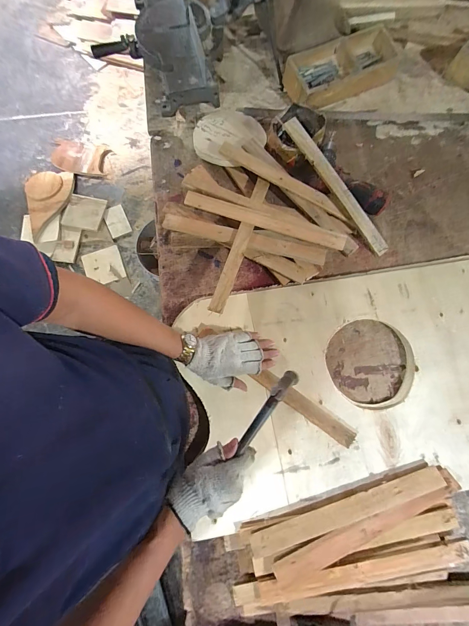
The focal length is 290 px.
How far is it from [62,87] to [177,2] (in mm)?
1425

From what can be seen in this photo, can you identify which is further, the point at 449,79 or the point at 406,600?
the point at 449,79

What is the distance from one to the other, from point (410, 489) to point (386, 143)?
779 mm

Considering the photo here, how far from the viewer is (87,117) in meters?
1.634

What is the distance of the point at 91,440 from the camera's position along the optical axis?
29.6 centimetres

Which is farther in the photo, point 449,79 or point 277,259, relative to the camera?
point 449,79

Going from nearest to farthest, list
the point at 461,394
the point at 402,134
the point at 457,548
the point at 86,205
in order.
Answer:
the point at 457,548 → the point at 461,394 → the point at 402,134 → the point at 86,205

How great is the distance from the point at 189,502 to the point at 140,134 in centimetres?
180.8

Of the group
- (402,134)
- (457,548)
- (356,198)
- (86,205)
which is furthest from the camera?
(86,205)

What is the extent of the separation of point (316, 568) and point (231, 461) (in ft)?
0.820

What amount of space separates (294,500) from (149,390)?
1.165 ft

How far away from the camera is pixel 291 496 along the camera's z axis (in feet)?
1.777

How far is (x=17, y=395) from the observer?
0.783 feet

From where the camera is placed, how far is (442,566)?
49.7 centimetres

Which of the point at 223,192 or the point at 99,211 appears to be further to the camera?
the point at 99,211

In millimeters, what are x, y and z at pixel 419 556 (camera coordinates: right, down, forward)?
(320, 419, 495)

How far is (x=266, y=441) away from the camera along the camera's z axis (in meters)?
0.563

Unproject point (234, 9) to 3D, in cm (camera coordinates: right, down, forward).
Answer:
(0.0, -77.8, 73.5)

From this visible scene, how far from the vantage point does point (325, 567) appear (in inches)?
18.93

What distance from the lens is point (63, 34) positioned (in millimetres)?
1749

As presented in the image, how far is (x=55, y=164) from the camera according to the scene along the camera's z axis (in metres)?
1.562

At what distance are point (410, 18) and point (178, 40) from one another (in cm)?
60.8

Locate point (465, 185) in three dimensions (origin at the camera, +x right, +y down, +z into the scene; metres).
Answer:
(0.565, -0.312, 0.702)
